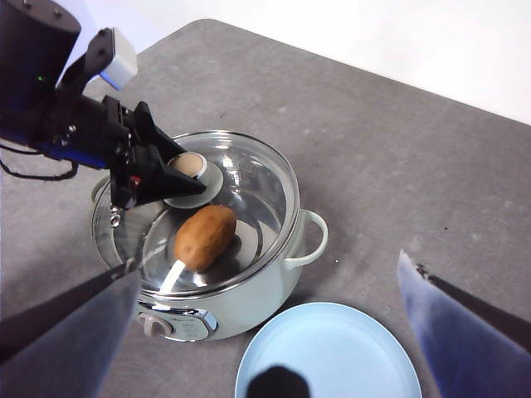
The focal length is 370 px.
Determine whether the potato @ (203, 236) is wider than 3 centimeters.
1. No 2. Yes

2

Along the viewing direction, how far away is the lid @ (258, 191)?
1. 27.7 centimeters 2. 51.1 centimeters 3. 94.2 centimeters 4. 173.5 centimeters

2

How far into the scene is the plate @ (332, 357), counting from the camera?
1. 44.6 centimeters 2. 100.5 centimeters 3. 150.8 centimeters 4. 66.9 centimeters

1

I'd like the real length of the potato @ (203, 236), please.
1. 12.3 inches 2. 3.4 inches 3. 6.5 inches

2

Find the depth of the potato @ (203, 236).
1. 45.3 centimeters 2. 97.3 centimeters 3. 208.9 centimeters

1

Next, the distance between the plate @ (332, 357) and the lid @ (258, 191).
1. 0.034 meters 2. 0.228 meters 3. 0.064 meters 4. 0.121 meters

2

